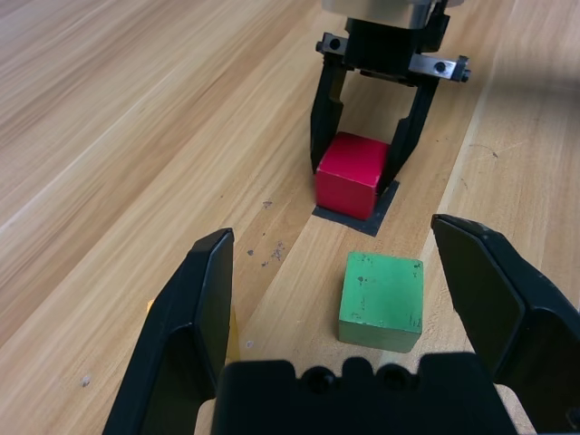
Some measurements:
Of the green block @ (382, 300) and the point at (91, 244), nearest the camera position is the green block @ (382, 300).
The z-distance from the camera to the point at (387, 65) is 20 centimeters.
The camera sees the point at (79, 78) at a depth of 40 centimeters.
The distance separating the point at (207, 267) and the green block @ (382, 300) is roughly 12 centimeters.
